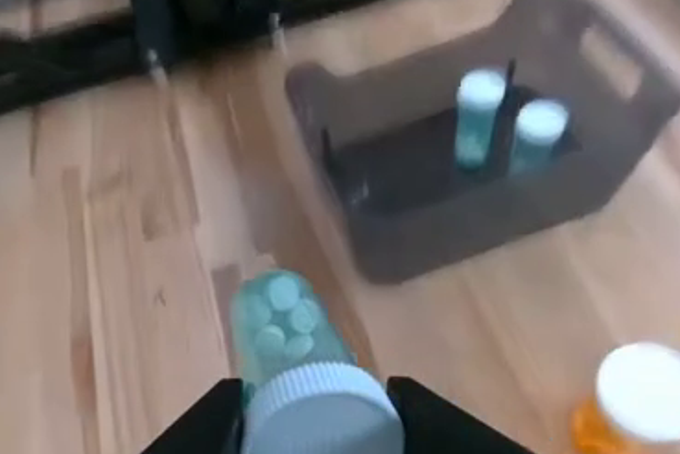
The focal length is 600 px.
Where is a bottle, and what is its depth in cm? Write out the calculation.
Position in the image: (649, 405)
Opposite edges: (614, 352), (655, 443)
Apparent size = √((655 − 614)² + (443 − 352)²) = 100 px
Real size ≈ 4.1 cm
Depth = focal length × real size ÷ apparent size = 600 × 4.1 ÷ 100 = 24.6 cm
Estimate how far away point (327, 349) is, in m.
0.111
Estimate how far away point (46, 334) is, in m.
0.404
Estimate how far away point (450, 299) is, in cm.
36.6
